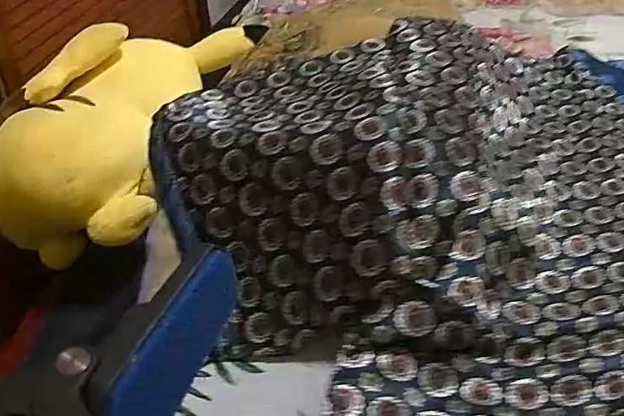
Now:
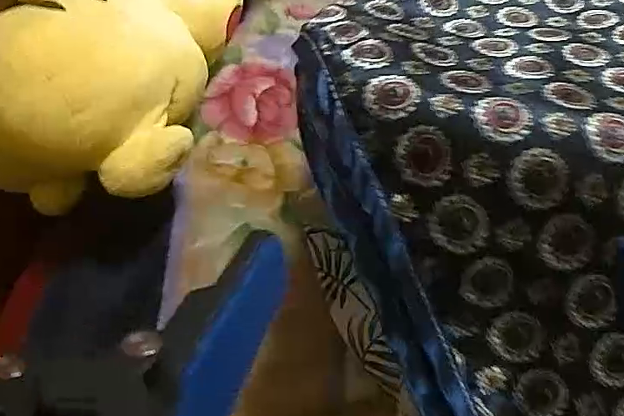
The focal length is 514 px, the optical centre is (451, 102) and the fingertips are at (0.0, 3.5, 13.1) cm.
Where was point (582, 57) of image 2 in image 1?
[295, 108]
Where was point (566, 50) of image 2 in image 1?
[292, 105]
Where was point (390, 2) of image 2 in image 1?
[217, 90]
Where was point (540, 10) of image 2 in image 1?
[301, 86]
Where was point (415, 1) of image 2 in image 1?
[232, 88]
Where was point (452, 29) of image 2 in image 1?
[243, 102]
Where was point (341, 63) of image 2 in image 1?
[166, 119]
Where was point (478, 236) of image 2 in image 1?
[210, 195]
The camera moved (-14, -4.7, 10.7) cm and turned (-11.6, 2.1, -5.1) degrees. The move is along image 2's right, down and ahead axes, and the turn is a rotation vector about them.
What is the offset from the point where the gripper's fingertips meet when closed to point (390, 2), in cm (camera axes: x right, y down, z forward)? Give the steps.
In image 1: (217, 90)
Lens distortion: too large to triangulate
Estimated depth ≈ 17.0 cm
Right of the camera = (x - centre x) × depth / focal length = (390 - 451) × 17.0 / 514 = -2.0 cm
Down from the camera = (y - centre y) × depth / focal length = (2 - 102) × 17.0 / 514 = -3.3 cm
Offset = (right, down, depth) - fingertips = (-2.0, -3.3, 17.0) - (0.0, 3.5, 13.1) = (-2.0, -6.8, 3.9) cm
Would the fingertips close on that exact spot? no
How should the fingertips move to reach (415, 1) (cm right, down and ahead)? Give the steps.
In image 1: (232, 88)
Lens distortion: too large to triangulate
Estimated depth ≈ 17.3 cm
Right of the camera = (x - centre x) × depth / focal length = (415 - 451) × 17.3 / 514 = -1.2 cm
Down from the camera = (y - centre y) × depth / focal length = (1 - 102) × 17.3 / 514 = -3.4 cm
Offset = (right, down, depth) - fingertips = (-1.2, -3.4, 17.3) - (0.0, 3.5, 13.1) = (-1.2, -6.9, 4.2) cm
Would the fingertips close on that exact spot? no
